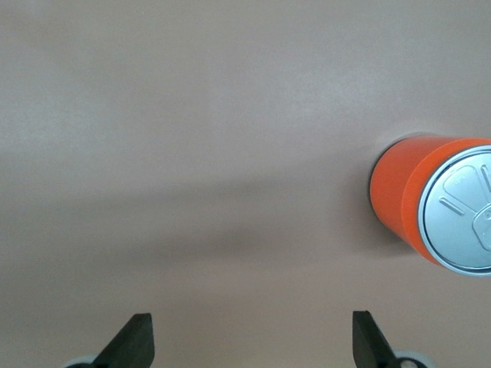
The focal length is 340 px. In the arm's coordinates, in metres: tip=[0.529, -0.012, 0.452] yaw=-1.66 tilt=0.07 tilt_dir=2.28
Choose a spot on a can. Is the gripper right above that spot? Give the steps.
Can: pixel (467, 201)
Where the gripper would land: (279, 185)
Gap right in the image ≈ 0.234 m
Gap up in the image ≈ 0.007 m, ignoring height (the point only appears below the landing spot because of the viewpoint)
Image right, in the arm's axes = (cos(yaw), sin(yaw)) = (cos(-1.66), sin(-1.66)) = (-0.089, -0.996)
Image up, in the arm's axes = (-sin(yaw), cos(yaw)) = (0.996, -0.089)
Move = gap right × image right + gap up × image up = 0.234 × (-0.089, -0.996) + 0.007 × (0.996, -0.089) = (-0.014, -0.234) m
Goal = tip + move = (0.529, -0.012) + (-0.014, -0.234) = (0.515, -0.246) m
Length of the move = √((-0.014)² + (-0.234)²) = 0.234 m
Lined up (within 0.02 m)? 0.234 ≥ 0.02, so no
